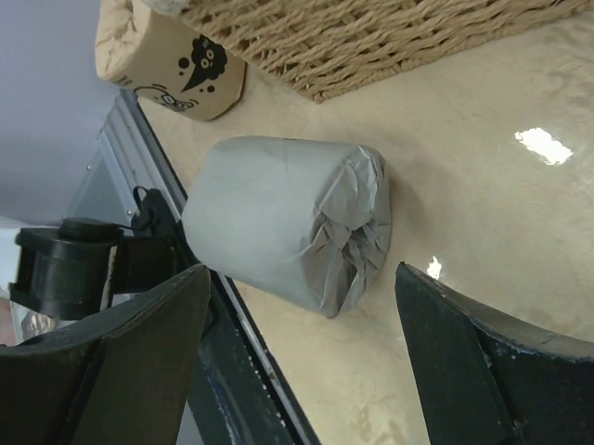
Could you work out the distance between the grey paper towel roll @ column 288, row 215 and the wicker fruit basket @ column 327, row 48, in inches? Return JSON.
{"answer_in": 4.7}
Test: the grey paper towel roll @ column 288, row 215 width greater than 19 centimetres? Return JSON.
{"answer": false}
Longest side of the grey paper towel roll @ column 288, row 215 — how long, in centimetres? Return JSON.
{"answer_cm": 13.8}
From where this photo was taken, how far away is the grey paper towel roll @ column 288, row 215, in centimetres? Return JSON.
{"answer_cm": 19.6}
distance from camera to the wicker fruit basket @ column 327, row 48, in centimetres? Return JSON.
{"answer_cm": 23.6}
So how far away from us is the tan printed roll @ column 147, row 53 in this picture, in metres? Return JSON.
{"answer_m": 0.301}
